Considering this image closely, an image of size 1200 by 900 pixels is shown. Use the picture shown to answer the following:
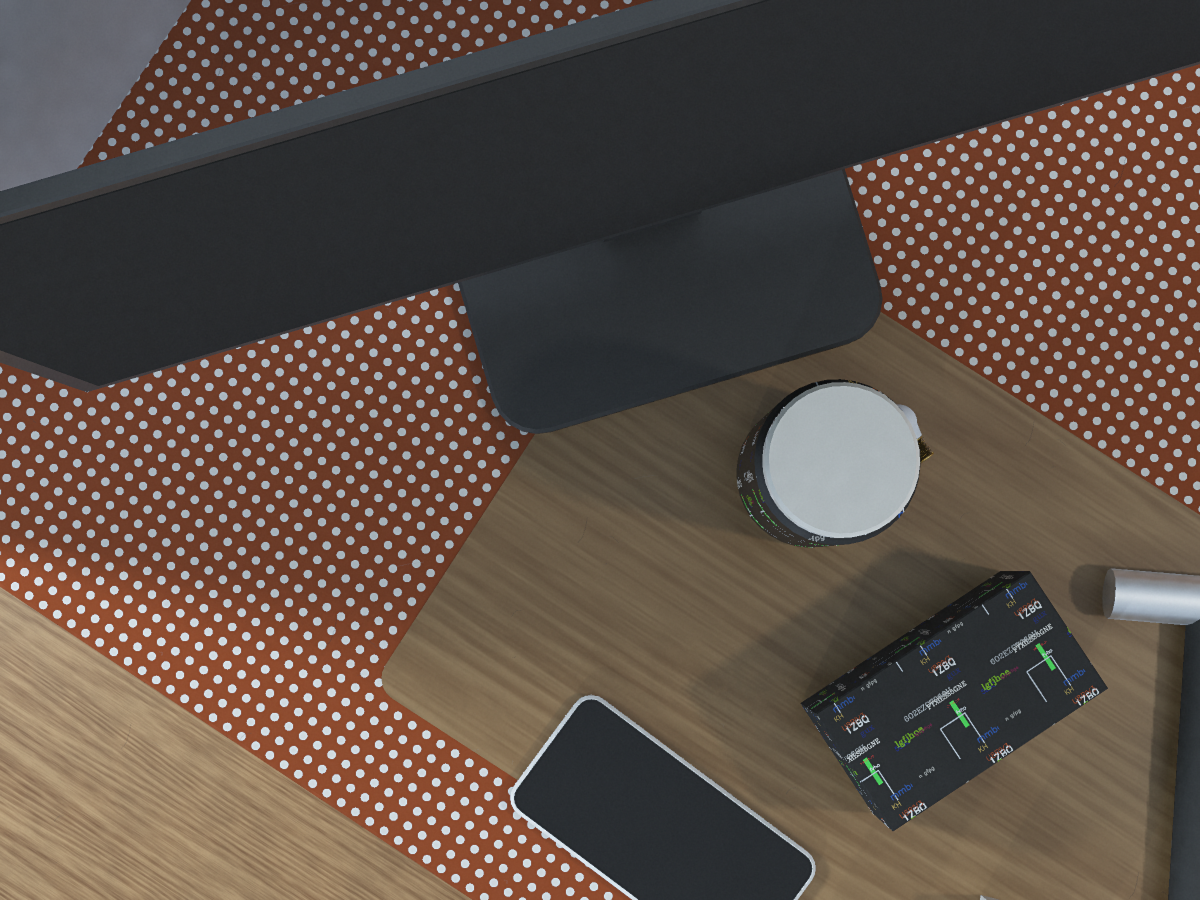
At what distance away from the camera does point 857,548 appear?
1053mm

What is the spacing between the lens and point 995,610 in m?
0.98

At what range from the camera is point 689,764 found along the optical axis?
1.04 m

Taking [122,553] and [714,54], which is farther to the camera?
[122,553]

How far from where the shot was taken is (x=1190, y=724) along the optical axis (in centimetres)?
102.7

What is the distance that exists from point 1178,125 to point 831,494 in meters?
0.33

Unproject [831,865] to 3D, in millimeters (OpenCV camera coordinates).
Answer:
(125, 224, 1043)

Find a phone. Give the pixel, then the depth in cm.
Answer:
(652, 816), 103.6 cm

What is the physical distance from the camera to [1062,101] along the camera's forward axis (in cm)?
97.8

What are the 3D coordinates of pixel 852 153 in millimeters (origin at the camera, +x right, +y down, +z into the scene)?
(123, -145, 948)

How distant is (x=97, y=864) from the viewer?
5.858 ft

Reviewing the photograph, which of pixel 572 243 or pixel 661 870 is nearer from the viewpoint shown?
pixel 572 243

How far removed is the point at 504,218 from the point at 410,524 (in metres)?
0.26

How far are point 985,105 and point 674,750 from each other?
1.237 ft

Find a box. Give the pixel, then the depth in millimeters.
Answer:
(953,696), 975 millimeters

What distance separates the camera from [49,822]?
70.38 inches

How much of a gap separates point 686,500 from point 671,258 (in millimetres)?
132

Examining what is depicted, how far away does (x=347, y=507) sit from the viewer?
105.5 centimetres

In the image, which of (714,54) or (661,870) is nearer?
(714,54)
